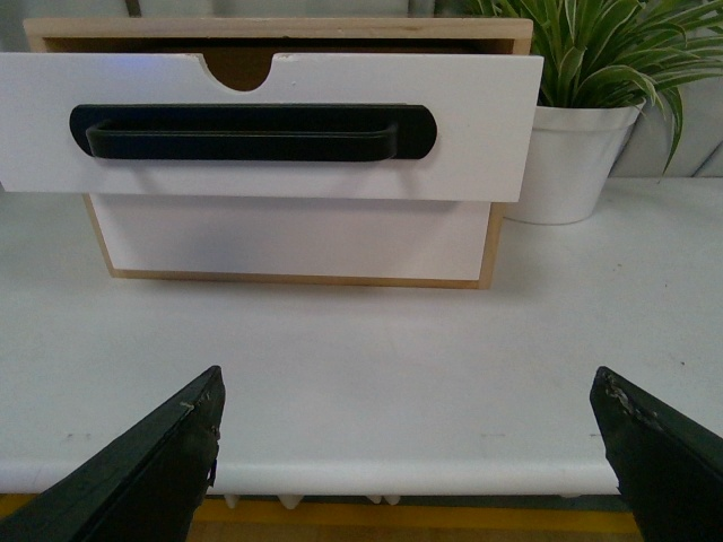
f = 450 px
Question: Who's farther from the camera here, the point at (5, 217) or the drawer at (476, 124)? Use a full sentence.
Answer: When the point at (5, 217) and the drawer at (476, 124) are compared by camera distance, the farther is the point at (5, 217).

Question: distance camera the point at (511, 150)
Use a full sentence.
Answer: The point at (511, 150) sits 253 mm from the camera.

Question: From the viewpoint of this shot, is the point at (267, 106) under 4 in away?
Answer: No.

